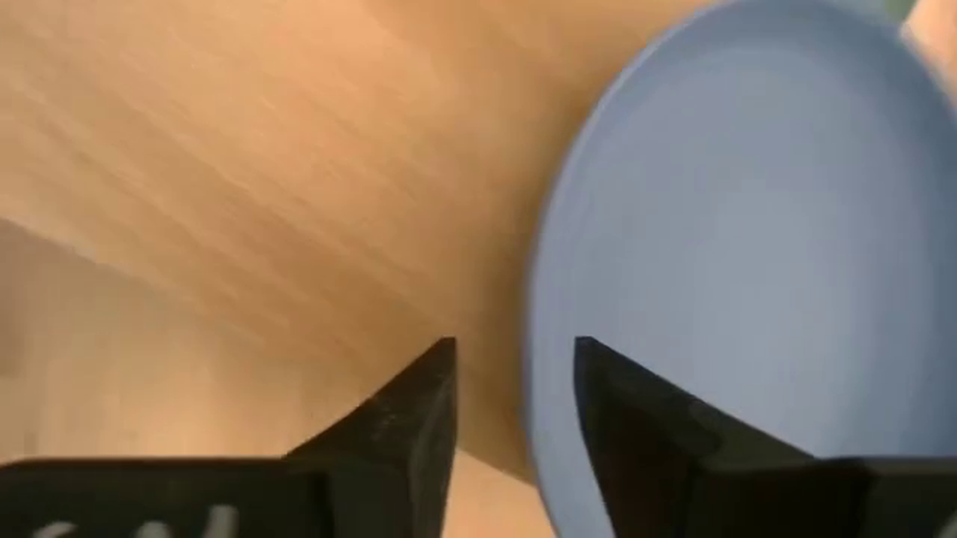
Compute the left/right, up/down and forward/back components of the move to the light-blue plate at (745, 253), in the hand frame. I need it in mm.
Right by 85 mm, up by 0 mm and forward by 70 mm.
